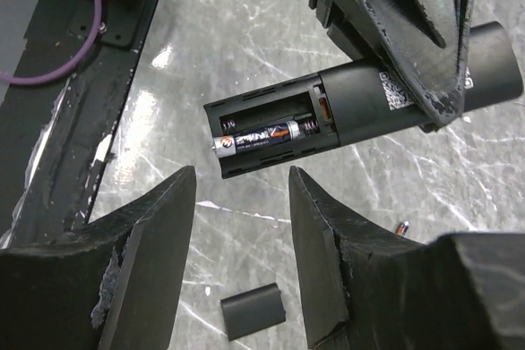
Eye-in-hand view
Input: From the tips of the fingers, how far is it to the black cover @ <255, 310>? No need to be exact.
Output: around 26 centimeters
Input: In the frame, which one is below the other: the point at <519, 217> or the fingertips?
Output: the point at <519, 217>
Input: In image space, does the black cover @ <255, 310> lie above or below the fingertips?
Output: below
